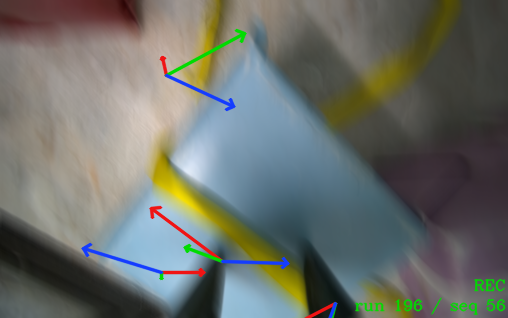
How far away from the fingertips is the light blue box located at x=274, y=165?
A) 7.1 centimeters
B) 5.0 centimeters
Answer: B)
